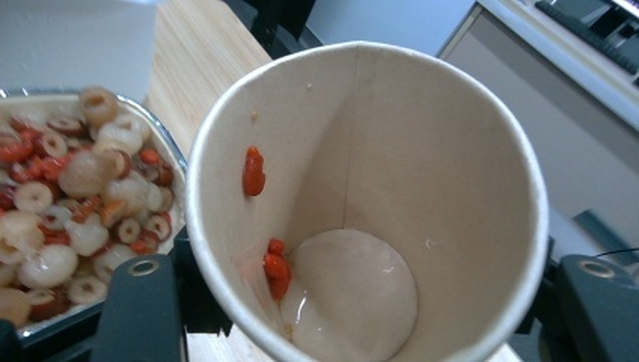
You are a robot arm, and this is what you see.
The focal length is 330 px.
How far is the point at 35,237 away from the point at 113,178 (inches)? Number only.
1.6
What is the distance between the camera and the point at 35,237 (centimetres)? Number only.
14.7
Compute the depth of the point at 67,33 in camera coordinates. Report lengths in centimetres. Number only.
23.1
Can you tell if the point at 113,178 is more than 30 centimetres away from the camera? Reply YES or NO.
NO
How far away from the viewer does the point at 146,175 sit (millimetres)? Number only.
197
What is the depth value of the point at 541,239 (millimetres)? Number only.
66
